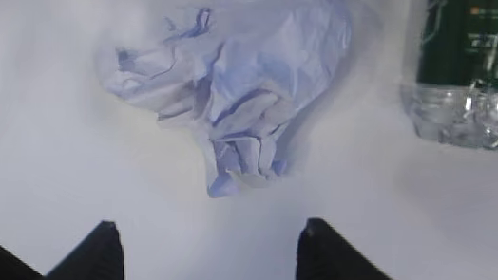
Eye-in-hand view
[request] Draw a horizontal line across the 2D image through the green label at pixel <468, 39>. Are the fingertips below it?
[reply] Yes.
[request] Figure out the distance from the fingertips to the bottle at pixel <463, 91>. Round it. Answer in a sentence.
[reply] The distance from the fingertips to the bottle at pixel <463, 91> is 15 centimeters.
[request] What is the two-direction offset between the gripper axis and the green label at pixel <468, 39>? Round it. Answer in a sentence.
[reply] In the gripper frame, pointing the fingers straight at the green label at pixel <468, 39> calls for a shift of 12 centimeters to the right and 3 centimeters up.
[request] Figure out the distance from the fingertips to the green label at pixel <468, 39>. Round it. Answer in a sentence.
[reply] The distance from the fingertips to the green label at pixel <468, 39> is 16 centimeters.
